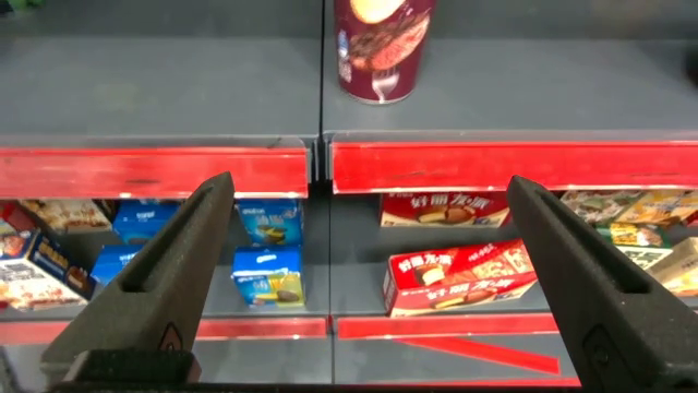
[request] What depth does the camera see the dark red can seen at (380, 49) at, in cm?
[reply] approx. 27.4 centimetres
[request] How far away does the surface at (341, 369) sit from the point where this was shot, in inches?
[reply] approx. 34.2 inches
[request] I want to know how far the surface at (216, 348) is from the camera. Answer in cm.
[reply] approx. 83.3 centimetres
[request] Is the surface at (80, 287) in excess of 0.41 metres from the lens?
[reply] yes
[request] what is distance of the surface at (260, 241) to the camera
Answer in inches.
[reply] approx. 25.6 inches
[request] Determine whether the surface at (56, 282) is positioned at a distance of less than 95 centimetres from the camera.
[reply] yes
